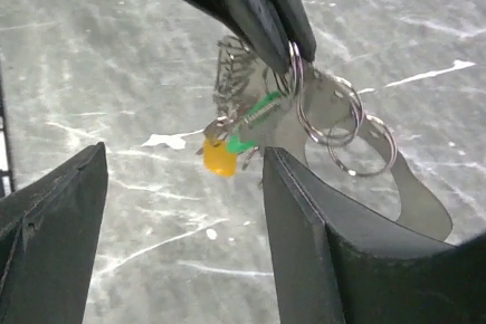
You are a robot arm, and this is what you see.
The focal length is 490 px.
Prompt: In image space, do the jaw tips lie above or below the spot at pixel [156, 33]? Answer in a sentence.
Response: The jaw tips appear below the spot at pixel [156, 33] in the photo.

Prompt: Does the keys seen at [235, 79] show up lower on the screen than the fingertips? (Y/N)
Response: N.

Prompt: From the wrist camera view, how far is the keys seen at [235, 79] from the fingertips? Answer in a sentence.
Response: It measures 0.050 m.

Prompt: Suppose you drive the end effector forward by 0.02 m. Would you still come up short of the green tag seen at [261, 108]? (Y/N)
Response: Y.

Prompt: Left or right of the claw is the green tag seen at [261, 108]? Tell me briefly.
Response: Right!

